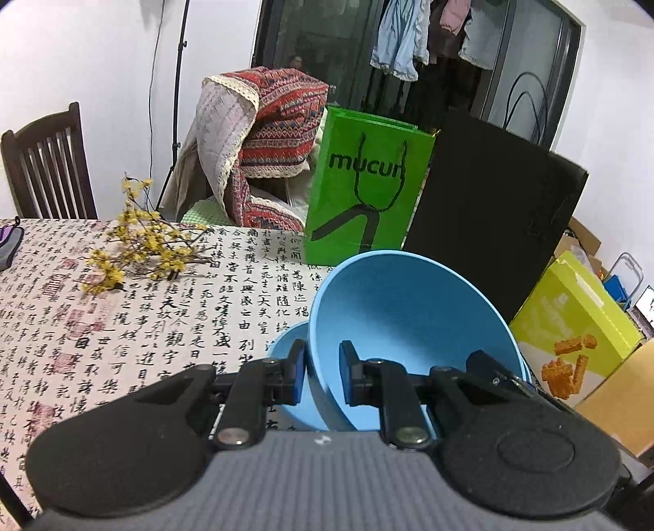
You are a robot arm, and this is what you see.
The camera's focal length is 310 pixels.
which one closer to camera, the table seen at [122, 326] or the surface at [509, 125]?
The table seen at [122, 326].

which one closer to camera, the surface at [292, 24] or the surface at [399, 384]?
The surface at [399, 384].

which one closer to camera, the surface at [343, 10] or the surface at [127, 46]?
The surface at [127, 46].

which one closer to camera, the surface at [229, 272] or the surface at [130, 125]?
The surface at [229, 272].

I'd like to know the distance between the surface at [130, 125] and the surface at [229, 272].
1425 mm.

